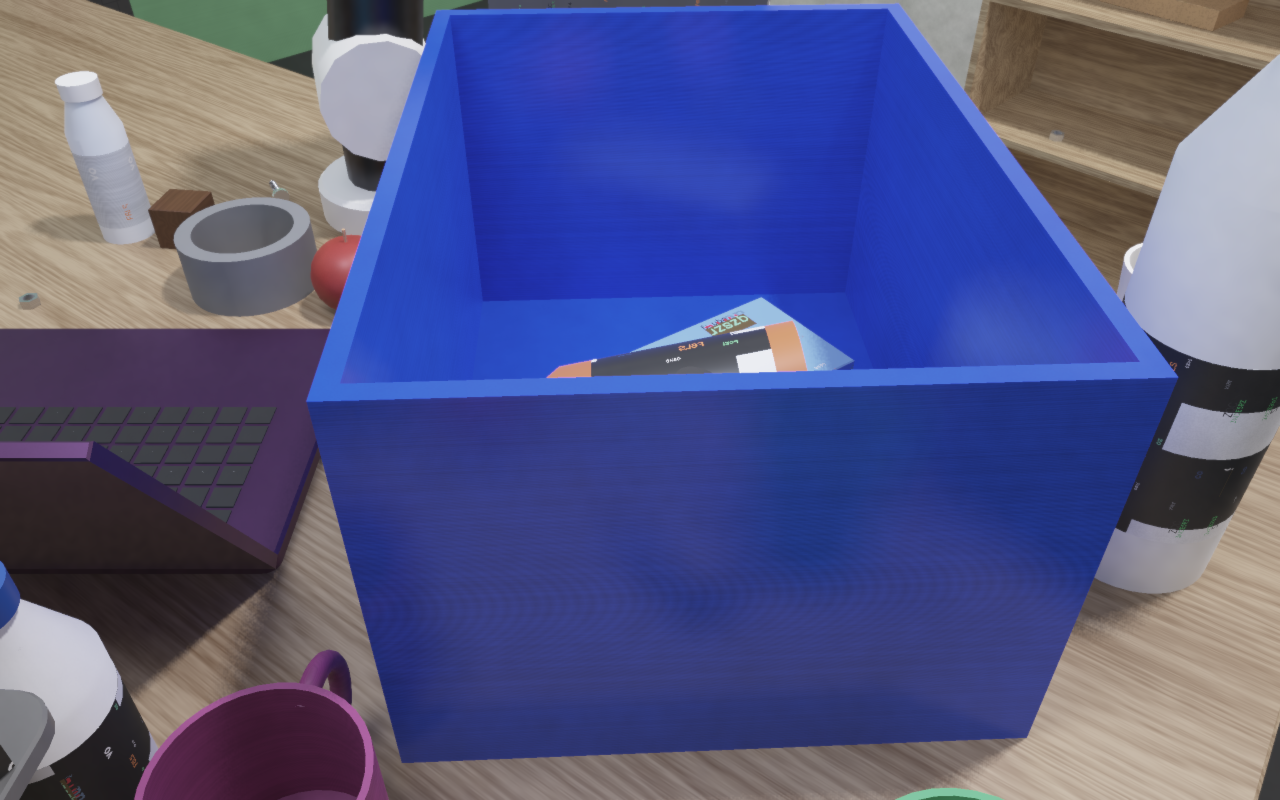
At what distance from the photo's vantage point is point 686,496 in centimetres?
37.9

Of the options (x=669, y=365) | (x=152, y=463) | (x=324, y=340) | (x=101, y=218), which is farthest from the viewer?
(x=101, y=218)

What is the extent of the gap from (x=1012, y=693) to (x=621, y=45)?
17.88 inches

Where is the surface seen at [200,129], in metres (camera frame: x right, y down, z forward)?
(-0.447, -0.275, 1.034)

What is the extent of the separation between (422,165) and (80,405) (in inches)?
12.50

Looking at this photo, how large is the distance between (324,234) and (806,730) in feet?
1.971

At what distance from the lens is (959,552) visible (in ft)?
1.332

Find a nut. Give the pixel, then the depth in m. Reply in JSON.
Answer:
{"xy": [29, 301], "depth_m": 0.776}

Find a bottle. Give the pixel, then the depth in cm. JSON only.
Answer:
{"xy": [104, 160], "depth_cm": 81.1}

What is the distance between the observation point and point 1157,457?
0.509 m

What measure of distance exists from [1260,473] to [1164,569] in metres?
0.145

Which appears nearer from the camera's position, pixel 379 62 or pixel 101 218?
pixel 379 62

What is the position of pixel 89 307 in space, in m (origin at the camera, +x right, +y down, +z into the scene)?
(-0.423, -0.071, 0.782)

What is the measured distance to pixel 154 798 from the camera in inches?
15.39

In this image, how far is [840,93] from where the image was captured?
69.2 cm

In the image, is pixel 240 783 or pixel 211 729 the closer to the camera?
pixel 211 729

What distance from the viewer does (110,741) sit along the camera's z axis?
1.277 ft

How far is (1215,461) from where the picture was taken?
0.500 m

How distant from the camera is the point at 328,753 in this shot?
0.446m
